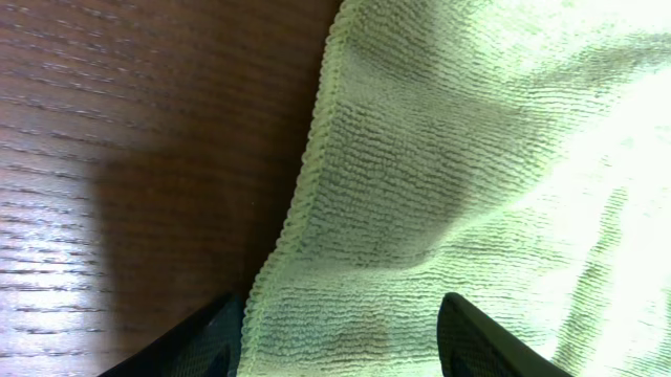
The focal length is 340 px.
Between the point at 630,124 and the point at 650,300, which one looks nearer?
the point at 630,124

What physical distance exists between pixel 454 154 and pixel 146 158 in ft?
0.311

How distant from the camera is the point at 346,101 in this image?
100mm

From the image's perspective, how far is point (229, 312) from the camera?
3.34 inches

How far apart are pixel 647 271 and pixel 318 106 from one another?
0.211 meters

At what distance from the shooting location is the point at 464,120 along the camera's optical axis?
0.397ft

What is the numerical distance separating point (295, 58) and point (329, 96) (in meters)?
0.014

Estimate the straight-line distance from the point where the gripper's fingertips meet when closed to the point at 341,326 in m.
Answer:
0.025

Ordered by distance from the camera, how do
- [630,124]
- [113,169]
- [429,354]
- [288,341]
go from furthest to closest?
1. [630,124]
2. [429,354]
3. [288,341]
4. [113,169]

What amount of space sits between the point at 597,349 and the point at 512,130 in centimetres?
13.8

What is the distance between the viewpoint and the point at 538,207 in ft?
0.479

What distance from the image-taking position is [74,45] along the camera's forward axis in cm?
7.4

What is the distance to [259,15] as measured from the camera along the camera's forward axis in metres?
0.087

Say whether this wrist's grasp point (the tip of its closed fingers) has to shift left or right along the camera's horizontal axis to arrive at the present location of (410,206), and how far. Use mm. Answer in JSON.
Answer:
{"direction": "right", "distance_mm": 25}

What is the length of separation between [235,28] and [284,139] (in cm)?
3.1

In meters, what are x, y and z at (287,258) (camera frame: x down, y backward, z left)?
(0.021, -0.103, 0.015)

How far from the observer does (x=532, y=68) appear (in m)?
0.130

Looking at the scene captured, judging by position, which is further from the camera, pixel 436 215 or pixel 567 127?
pixel 567 127

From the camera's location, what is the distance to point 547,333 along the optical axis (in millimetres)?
162

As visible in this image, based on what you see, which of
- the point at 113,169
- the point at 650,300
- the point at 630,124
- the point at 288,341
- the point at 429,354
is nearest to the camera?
the point at 113,169

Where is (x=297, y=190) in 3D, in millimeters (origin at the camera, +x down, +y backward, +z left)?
(0, -100, 12)

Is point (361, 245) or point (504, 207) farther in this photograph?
point (504, 207)

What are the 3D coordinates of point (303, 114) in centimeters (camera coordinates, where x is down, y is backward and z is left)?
(-2.1, -9.7, 1.0)

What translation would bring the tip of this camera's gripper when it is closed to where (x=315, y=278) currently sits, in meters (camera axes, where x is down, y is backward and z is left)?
(-0.005, -0.013, 0.006)

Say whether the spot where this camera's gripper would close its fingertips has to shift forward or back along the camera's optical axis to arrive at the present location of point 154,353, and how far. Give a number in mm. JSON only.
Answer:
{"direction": "back", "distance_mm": 35}

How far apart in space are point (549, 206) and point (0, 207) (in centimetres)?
18.4

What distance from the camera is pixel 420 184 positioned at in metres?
0.114
